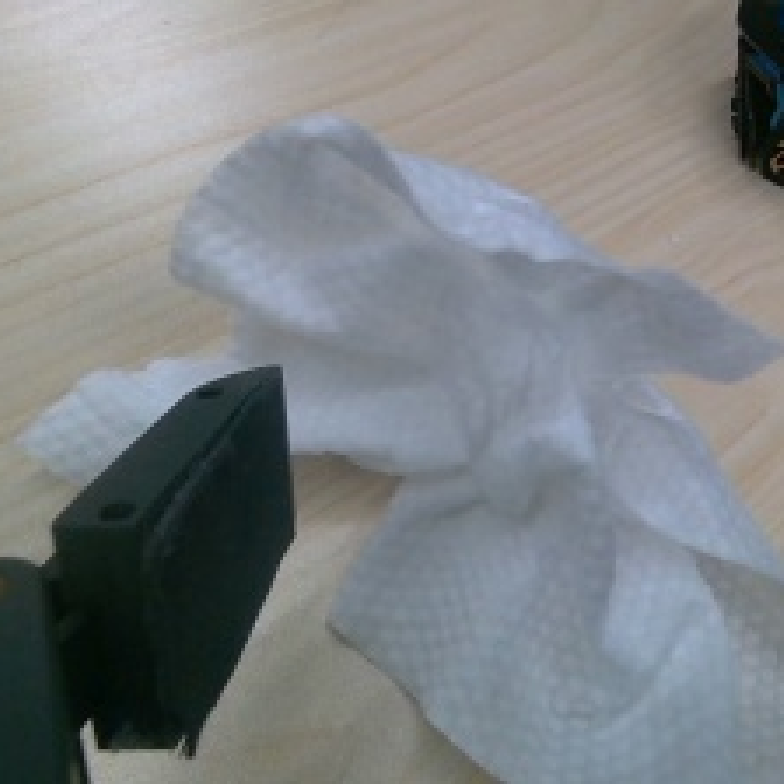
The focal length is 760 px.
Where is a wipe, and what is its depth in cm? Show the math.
Location: (498, 418)
Endpoints: (392, 676), (668, 275)
Apparent size = sqrt((668 - 392)**2 + (676 - 275)**2) = 487 px
Real size ~ 8.3 cm
Distance from the camera = focal length * real size / apparent size = 760 * 8.3 / 487 = 13.0 cm
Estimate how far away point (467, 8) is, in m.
0.24
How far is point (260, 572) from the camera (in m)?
0.09
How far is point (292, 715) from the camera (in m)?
0.13
